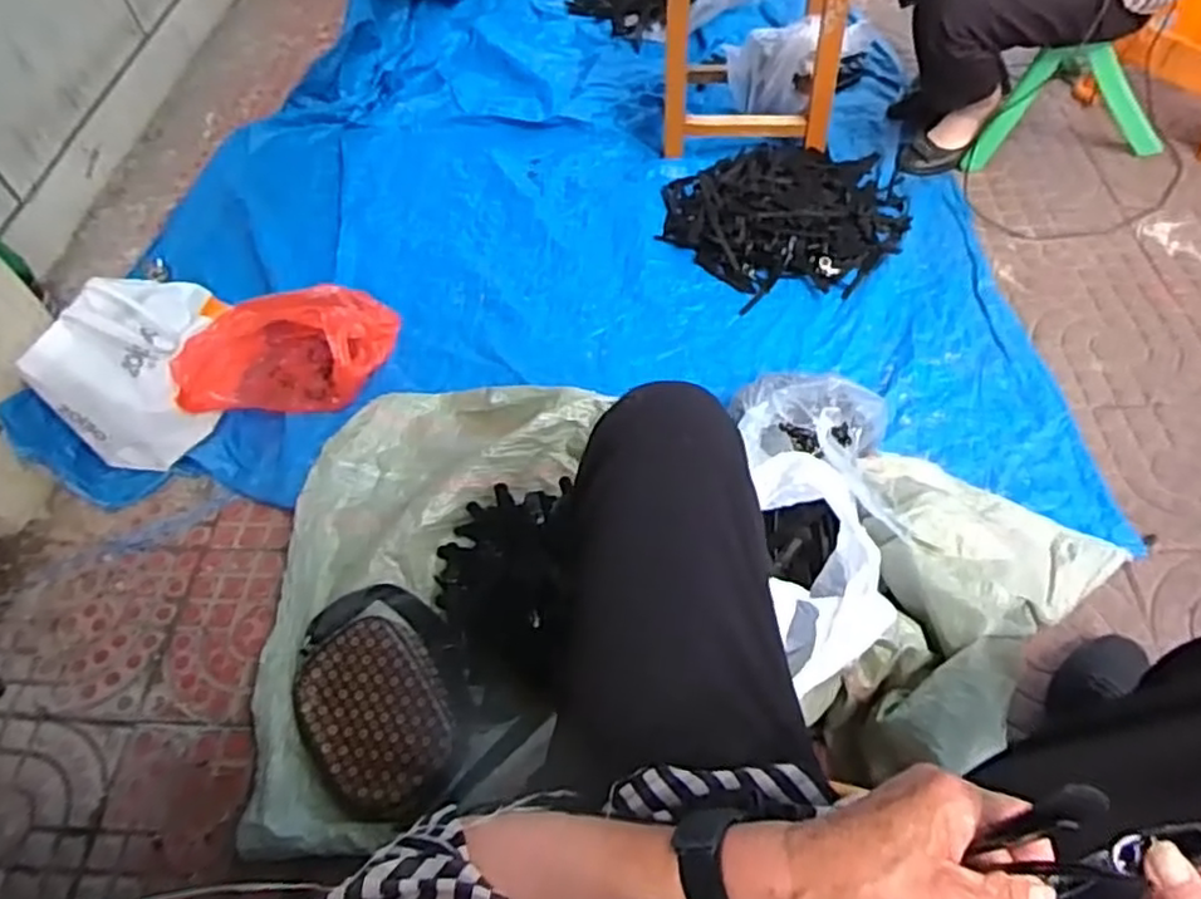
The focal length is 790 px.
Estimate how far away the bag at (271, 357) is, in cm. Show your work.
Endpoints: (176, 354), (392, 351)
True span ≈ 34.3 cm
Apparent span = √((392 − 176)² + (354 − 351)²) = 216 px
Depth = focal length × true span / apparent span = 790 × 34.3 / 216 = 125.4 cm
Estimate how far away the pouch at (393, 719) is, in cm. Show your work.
Endpoints: (382, 583), (382, 822)
True span ≈ 28.5 cm
Apparent span = 822 − 583 = 239 px
Depth = focal length × true span / apparent span = 790 × 28.5 / 239 = 94.2 cm
